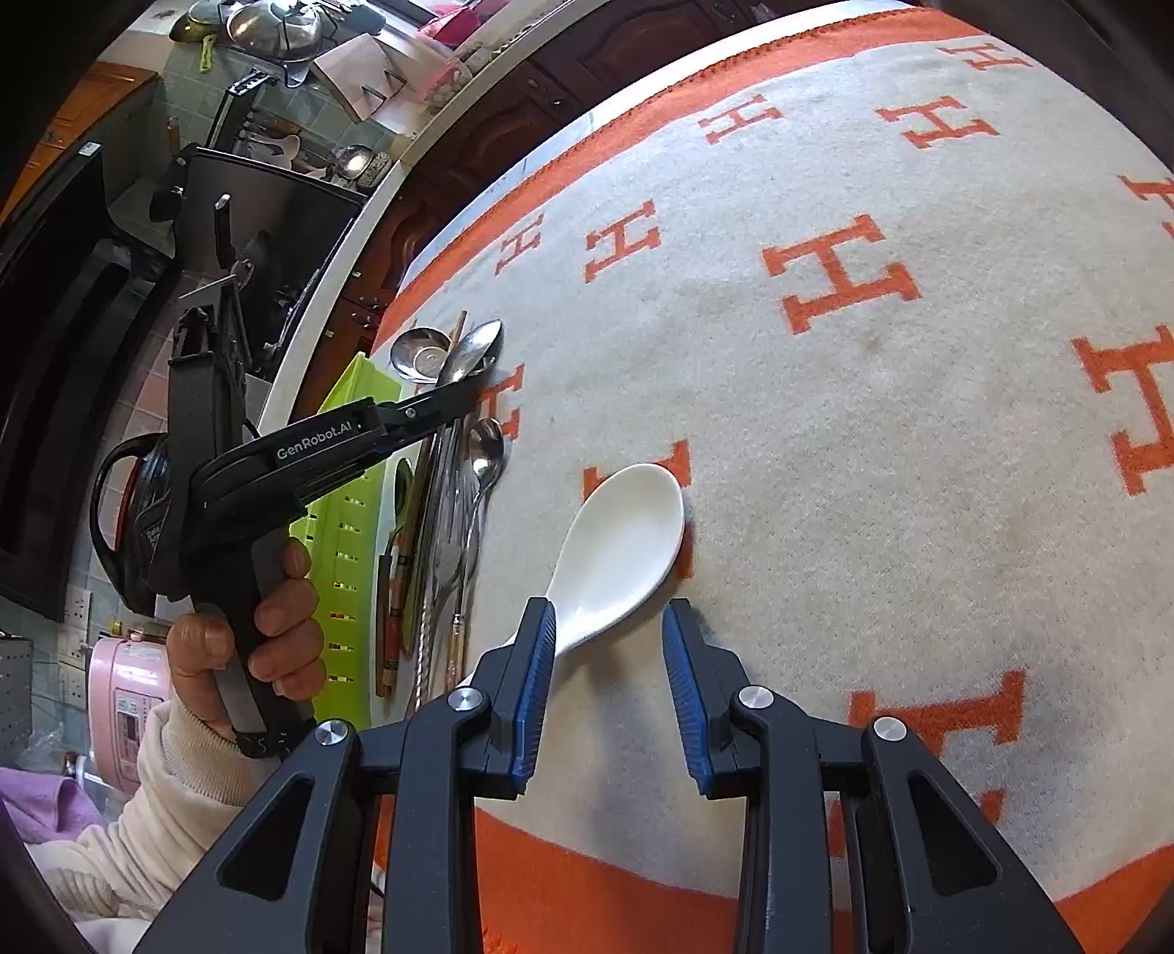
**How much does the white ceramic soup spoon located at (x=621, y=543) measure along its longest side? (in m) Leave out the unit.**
0.067

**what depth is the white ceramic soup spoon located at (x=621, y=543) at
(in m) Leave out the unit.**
0.144

